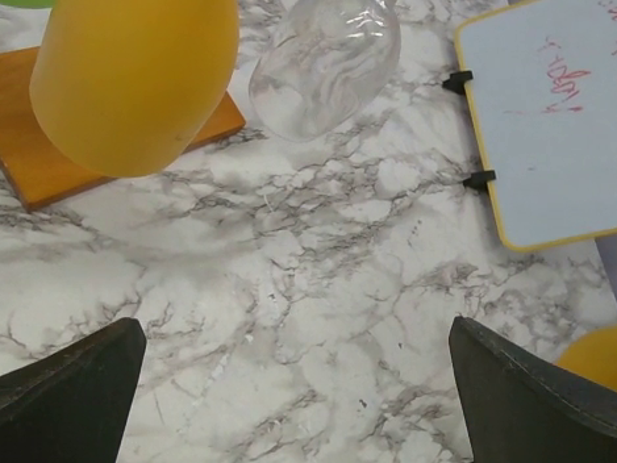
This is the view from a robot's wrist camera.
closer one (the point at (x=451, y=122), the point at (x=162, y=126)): the point at (x=162, y=126)
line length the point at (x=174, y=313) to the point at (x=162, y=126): 23.4 cm
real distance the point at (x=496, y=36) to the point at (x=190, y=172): 49.2 cm
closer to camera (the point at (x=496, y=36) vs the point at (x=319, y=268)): the point at (x=319, y=268)
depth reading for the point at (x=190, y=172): 48.3 cm
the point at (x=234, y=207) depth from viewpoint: 49.5 cm
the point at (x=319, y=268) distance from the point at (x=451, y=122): 32.8 cm
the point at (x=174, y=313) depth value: 42.9 cm
